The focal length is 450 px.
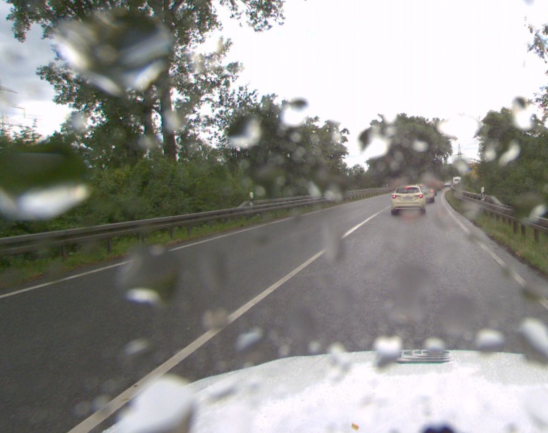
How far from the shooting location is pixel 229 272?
8.62m

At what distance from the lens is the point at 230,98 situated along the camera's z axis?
121 feet

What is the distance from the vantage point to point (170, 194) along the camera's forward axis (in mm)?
18597

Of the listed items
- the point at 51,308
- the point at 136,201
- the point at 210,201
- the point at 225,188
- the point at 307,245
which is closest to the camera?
the point at 51,308

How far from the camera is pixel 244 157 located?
36.8 m

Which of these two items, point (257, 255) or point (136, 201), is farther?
point (136, 201)

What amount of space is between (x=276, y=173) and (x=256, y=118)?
5.51 m

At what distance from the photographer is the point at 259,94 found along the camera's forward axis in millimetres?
36691

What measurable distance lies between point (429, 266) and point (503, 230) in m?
5.16

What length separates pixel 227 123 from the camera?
3758 centimetres

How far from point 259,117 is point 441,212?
17905 millimetres

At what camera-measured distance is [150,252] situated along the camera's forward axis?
11.9 m

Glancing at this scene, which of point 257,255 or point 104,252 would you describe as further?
point 104,252

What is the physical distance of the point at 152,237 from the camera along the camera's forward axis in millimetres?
15154

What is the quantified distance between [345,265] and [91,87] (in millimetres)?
29361

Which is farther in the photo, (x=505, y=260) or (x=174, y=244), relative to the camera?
(x=174, y=244)

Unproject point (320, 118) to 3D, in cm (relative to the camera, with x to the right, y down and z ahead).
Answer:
(492, -1007, 4683)

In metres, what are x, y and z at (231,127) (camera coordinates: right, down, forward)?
(-2.87, -6.74, 36.06)

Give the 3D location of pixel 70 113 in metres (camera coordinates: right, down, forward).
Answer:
(-12.40, -6.72, 33.62)

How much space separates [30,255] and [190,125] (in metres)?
23.8

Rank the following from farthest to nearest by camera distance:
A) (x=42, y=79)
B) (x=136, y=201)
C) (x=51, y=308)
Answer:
(x=42, y=79), (x=136, y=201), (x=51, y=308)

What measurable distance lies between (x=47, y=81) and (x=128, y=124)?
16.0ft

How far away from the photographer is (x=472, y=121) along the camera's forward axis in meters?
36.9
